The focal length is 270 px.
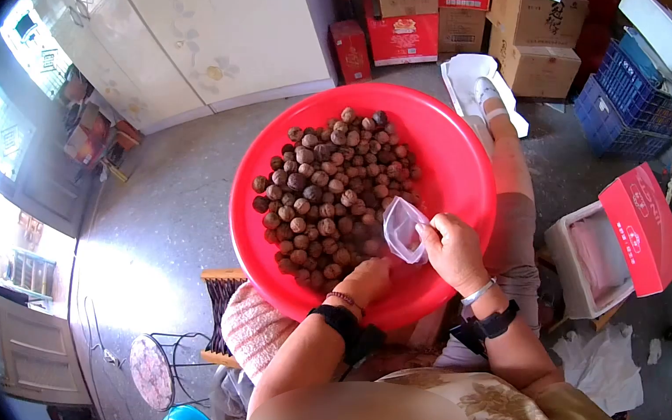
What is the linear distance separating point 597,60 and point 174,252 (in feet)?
7.600

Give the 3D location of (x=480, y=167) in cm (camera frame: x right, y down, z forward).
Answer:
(26.7, -8.1, 45.1)

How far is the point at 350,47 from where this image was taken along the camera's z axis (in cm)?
110.2

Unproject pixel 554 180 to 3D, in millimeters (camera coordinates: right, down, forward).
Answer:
(912, -126, 863)

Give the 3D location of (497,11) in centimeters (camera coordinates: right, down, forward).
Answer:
(69.9, -92.2, 82.2)

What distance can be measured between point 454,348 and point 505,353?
0.525ft

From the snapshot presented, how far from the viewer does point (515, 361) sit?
280 mm

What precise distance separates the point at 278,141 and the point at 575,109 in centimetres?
143.5

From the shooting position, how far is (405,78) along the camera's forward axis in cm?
127.1

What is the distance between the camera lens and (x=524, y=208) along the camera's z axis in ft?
1.559

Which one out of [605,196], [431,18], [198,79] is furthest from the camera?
[198,79]

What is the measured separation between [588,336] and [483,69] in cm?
127.9

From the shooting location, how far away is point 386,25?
101.6cm

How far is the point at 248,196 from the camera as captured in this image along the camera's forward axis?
0.567m

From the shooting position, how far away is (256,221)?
56.3 cm

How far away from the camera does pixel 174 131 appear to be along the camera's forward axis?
1.701m

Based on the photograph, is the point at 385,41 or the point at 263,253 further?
the point at 385,41

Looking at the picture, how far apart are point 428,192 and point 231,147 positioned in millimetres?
1110

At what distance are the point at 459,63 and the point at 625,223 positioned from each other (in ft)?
3.707

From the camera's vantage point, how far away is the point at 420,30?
105.8cm

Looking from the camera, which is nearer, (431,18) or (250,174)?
(250,174)

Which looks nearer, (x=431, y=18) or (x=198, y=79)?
(x=431, y=18)

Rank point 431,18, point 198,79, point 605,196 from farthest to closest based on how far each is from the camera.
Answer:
1. point 198,79
2. point 431,18
3. point 605,196
